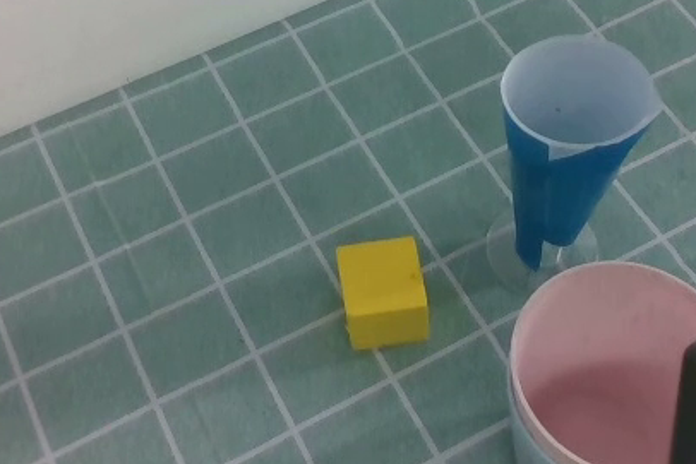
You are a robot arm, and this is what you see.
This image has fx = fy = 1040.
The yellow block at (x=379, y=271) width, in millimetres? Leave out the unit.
36
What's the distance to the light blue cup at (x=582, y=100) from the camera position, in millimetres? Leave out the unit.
425
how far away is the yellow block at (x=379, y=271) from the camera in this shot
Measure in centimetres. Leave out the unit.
46.0
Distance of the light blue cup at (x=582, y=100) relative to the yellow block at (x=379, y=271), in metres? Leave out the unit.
0.116
